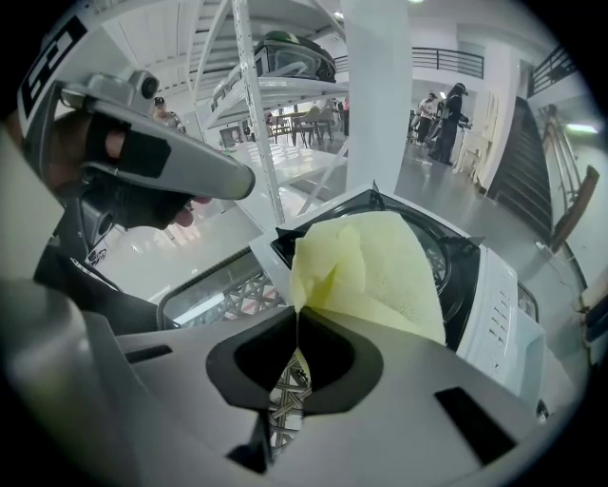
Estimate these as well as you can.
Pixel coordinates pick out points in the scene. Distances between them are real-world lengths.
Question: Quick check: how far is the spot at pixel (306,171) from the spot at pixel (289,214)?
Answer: 2.0 feet

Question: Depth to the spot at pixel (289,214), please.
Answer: 4.2 feet

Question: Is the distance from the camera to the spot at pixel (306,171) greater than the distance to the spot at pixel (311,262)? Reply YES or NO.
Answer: YES

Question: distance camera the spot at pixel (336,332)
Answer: 0.2 feet

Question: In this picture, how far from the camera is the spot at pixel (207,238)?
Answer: 4.6 feet

